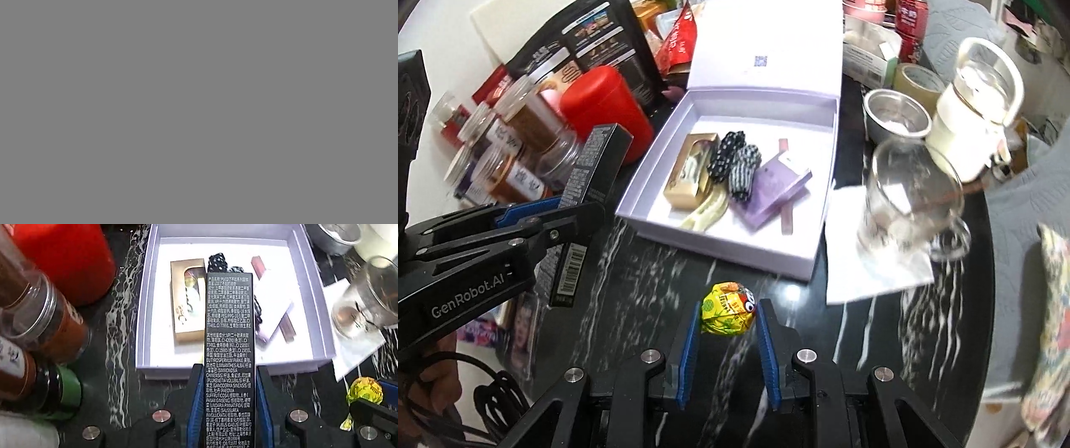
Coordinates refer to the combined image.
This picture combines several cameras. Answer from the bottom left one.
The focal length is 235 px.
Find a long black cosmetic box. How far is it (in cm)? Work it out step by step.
Pixel: (228, 358)
Edges: (204, 379), (254, 379)
Span in the image = 254 − 204 = 50 px
Real span ≈ 2.4 cm
Depth = focal length × real span / span in the image = 235 × 2.4 / 50 = 11.3 cm
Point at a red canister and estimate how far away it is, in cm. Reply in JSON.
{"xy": [64, 247], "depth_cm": 19.5}
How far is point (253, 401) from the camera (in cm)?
10.6
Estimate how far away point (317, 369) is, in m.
0.286
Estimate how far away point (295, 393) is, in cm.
27.5
